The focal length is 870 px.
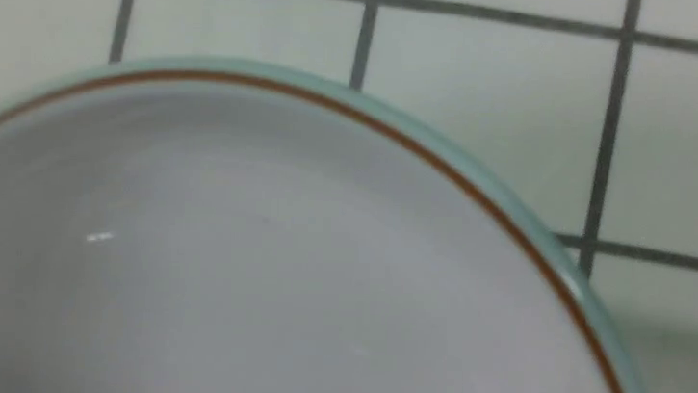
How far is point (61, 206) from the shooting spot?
0.486ft

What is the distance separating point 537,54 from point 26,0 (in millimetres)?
97

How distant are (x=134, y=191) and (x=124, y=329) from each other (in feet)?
0.093

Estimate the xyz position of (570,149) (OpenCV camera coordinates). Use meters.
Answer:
(0.040, -0.008, 0.163)

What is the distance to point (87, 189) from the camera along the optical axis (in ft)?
0.483

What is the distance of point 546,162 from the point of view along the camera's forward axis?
0.534ft

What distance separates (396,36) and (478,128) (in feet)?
0.075

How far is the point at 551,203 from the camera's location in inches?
6.38

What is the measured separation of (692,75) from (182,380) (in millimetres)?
108

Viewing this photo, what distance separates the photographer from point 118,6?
0.167 m

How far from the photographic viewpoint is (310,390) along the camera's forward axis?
160 mm

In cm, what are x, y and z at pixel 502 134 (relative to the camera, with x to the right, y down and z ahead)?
(2.8, -1.1, 16.3)

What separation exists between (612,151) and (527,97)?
0.059 ft

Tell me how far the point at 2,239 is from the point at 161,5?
0.054 m

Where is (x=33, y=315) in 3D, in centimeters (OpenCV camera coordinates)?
(-5.8, 2.2, 15.5)

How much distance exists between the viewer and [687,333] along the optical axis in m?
0.159

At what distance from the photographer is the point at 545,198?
0.162m

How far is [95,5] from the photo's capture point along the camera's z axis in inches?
6.56
